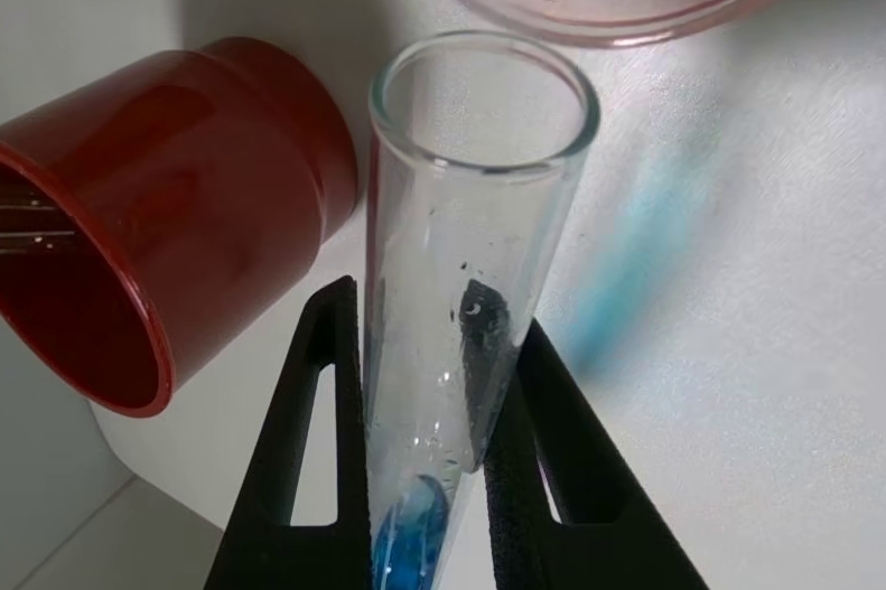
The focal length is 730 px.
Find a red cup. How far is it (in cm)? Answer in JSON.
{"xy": [190, 162], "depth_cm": 17.3}
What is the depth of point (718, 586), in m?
0.24
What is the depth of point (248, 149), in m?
0.19
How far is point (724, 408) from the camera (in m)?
0.20
